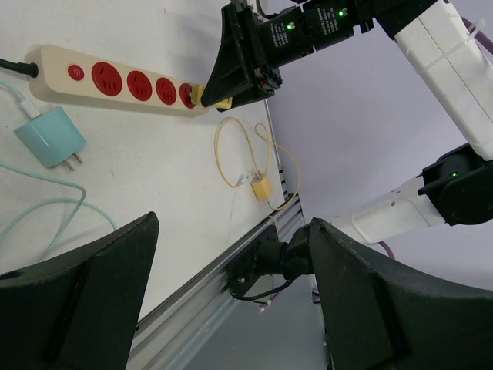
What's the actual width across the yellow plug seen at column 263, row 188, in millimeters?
about 42mm
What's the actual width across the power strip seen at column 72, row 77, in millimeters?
about 50mm
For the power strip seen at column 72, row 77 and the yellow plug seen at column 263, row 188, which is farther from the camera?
the yellow plug
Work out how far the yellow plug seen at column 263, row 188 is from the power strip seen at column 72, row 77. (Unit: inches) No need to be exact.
about 16in
